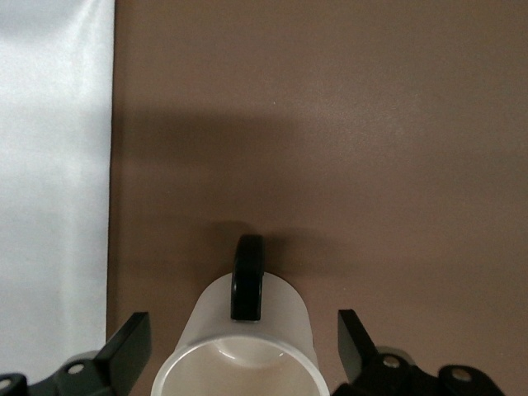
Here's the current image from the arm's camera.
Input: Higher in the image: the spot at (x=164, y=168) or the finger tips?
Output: The spot at (x=164, y=168)
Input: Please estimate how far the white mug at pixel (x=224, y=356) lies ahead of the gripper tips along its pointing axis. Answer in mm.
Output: 86 mm
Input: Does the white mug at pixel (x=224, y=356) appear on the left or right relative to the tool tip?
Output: Left
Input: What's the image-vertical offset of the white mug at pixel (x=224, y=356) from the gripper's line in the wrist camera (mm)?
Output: 79 mm down
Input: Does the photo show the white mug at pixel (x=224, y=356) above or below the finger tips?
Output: Below
